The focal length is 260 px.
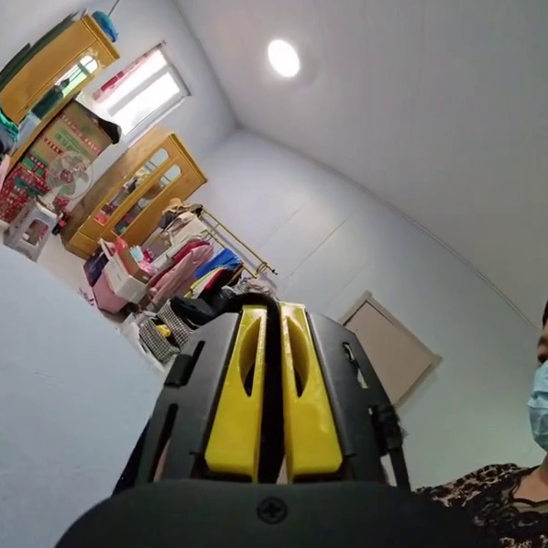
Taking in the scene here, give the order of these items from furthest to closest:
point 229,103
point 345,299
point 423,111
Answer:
point 229,103, point 345,299, point 423,111

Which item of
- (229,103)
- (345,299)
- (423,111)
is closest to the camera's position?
(423,111)

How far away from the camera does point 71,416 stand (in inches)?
22.27

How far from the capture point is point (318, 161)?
3.905m

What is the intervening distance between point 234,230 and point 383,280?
2150 millimetres

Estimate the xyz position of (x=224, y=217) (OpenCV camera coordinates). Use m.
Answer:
(-0.733, -0.857, 3.857)

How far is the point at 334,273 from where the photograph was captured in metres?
3.184

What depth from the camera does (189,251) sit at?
3005 millimetres

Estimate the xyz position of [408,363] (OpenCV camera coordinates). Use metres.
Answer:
(1.537, 0.975, 2.598)

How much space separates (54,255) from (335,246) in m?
3.702

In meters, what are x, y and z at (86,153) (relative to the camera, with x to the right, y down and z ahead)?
(-2.233, -1.535, 2.501)

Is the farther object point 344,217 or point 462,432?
point 344,217

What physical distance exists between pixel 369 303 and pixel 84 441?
2.961 m

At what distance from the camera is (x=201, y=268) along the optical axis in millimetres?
3012

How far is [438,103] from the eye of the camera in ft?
5.760

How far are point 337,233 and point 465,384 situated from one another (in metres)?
2.475

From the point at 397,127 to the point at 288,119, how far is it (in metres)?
1.779

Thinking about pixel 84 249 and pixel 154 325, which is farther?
pixel 84 249

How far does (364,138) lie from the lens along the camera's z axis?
2.828 meters

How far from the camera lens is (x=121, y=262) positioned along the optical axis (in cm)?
291.5

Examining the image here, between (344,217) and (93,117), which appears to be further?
(344,217)

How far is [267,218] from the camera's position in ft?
12.106

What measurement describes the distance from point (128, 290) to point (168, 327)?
1.106 m
